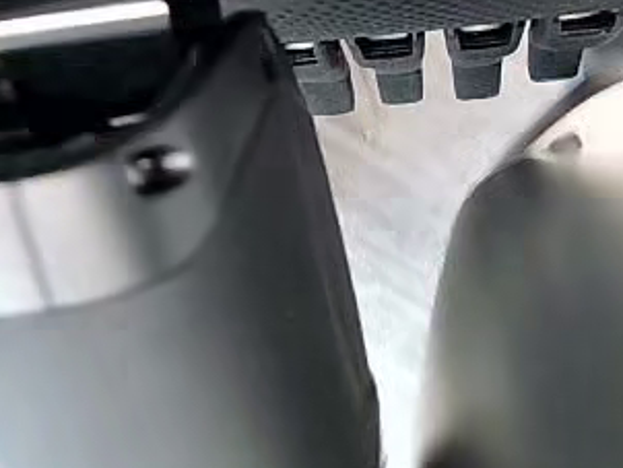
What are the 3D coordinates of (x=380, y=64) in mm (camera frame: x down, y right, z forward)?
(-37, 15, 134)

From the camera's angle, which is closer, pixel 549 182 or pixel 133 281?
pixel 133 281

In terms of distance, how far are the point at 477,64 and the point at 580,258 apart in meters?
0.046

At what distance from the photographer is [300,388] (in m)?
0.063

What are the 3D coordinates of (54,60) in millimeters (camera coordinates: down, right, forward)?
(-16, -23, 59)

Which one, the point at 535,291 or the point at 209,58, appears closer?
the point at 209,58

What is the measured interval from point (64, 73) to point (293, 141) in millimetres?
22

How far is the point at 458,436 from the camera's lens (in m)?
0.098

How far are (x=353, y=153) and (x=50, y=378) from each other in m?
0.715

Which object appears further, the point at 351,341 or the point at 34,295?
the point at 351,341

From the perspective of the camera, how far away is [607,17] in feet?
0.343

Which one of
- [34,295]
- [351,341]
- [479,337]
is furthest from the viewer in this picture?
[479,337]

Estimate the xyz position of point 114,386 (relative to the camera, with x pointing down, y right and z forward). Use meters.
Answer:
(0.012, -0.015, 0.054)

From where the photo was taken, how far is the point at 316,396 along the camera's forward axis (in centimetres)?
6.6

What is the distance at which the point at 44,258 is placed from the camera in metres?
0.049

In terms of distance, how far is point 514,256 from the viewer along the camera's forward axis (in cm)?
12.0

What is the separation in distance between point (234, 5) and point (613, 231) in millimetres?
86

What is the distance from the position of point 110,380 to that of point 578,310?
0.260ft

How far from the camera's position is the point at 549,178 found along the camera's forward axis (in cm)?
14.2

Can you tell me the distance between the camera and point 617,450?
0.285ft

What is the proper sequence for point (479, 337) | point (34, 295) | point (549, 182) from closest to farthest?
1. point (34, 295)
2. point (479, 337)
3. point (549, 182)

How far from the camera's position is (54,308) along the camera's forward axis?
0.167 ft
